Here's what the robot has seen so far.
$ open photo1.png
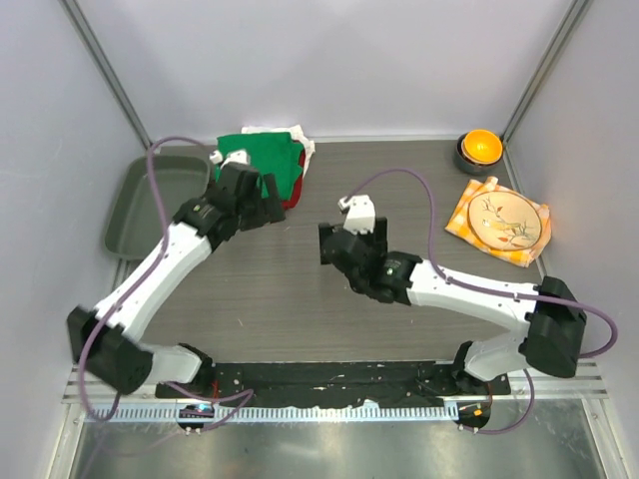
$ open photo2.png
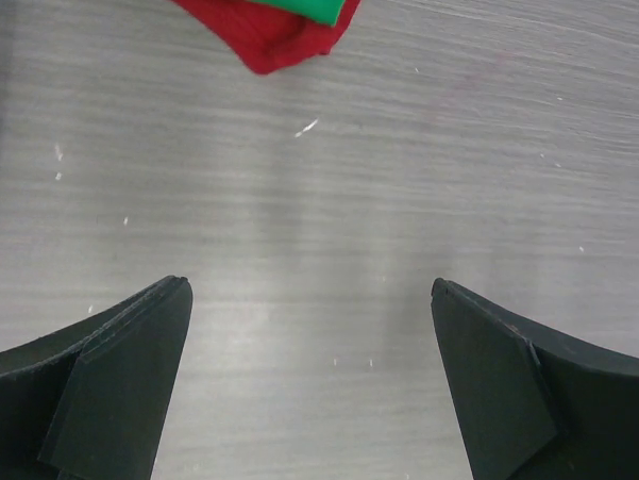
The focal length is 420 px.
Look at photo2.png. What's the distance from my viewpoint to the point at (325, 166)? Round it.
35 centimeters
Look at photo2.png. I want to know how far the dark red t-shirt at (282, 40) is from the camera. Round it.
31 centimeters
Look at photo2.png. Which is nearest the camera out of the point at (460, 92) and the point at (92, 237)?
the point at (92, 237)
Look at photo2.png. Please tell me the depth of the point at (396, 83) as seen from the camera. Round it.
36 centimeters
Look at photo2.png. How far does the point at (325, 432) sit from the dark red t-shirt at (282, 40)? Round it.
33 centimeters
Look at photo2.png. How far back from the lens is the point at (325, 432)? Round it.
38 centimeters
